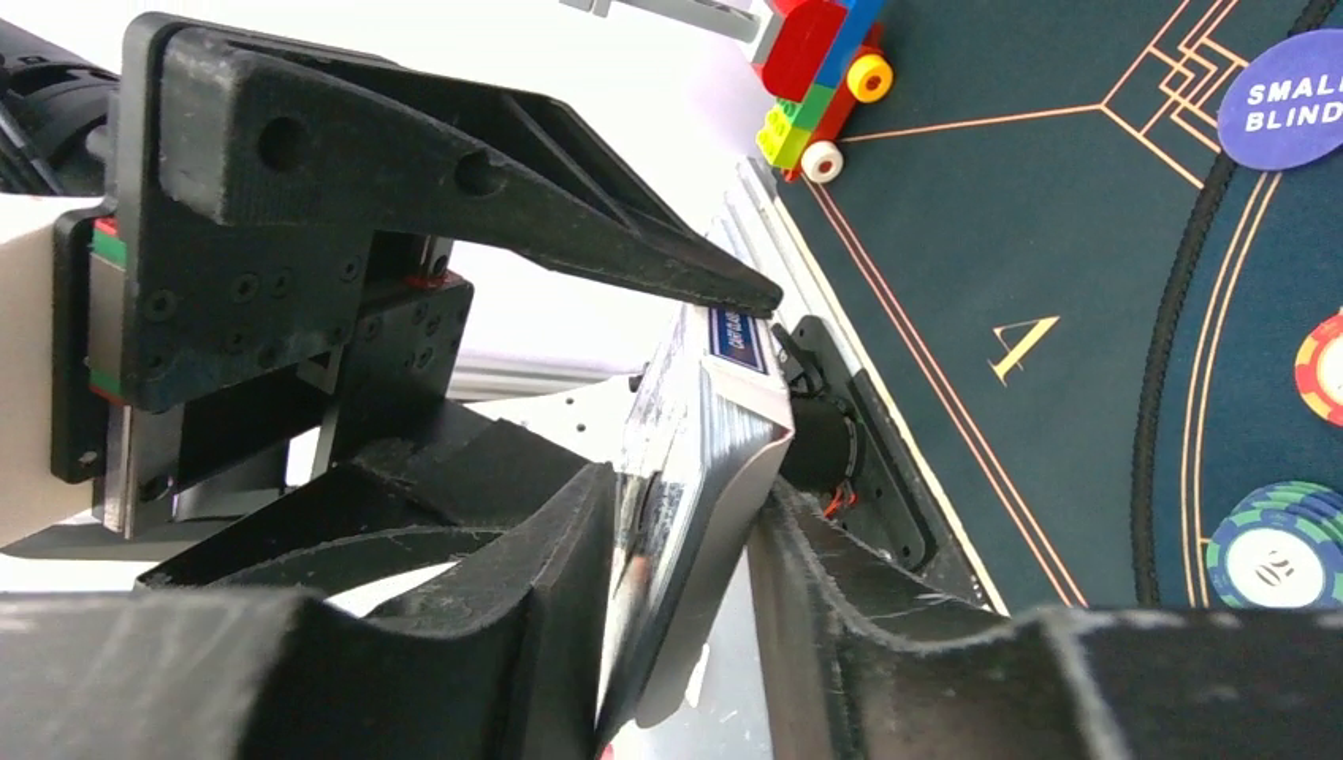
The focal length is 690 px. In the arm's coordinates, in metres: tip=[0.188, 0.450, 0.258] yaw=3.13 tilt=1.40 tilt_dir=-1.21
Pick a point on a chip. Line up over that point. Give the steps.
Chip: pixel (1275, 554)
Where the gripper would land: (1251, 553)
Gap right in the image ≈ 0.006 m
Gap up in the image ≈ -0.001 m
Image right, in the arm's axes = (cos(yaw), sin(yaw)) = (cos(3.13), sin(3.13)) = (-1.000, 0.012)
Image up, in the arm's axes = (-sin(yaw), cos(yaw)) = (-0.012, -1.000)
Move = gap right · image right + gap up · image up = 0.006 · (-1.000, 0.012) + (-0.001) · (-0.012, -1.000) = (-0.006, 0.001) m
New position = tip + move = (0.188, 0.450) + (-0.006, 0.001) = (0.182, 0.451) m
Distance to move = √((-0.006)² + 0.001²) = 0.006 m
Lined up already (within 0.02 m)? 0.006 < 0.02, so yes
